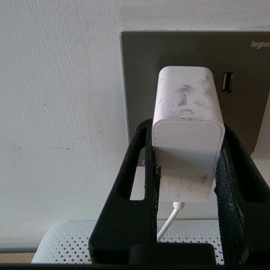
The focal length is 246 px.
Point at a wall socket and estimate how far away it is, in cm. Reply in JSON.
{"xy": [251, 74], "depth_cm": 14.4}
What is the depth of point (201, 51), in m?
0.137
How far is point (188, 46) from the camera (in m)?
0.136
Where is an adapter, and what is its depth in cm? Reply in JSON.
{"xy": [187, 131], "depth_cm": 10.1}
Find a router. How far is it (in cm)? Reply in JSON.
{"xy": [64, 240], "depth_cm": 20.2}
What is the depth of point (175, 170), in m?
0.113
